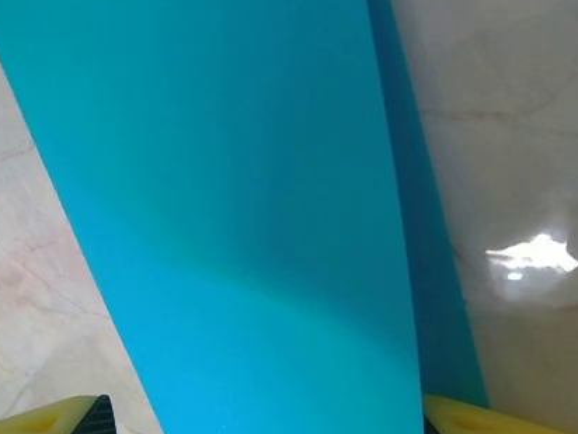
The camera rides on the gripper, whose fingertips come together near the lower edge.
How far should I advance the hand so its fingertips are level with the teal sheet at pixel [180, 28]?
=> ~2.6 cm
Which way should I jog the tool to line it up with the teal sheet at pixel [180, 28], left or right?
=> left
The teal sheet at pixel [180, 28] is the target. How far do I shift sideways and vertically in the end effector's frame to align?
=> left by 1.2 cm and up by 6.0 cm
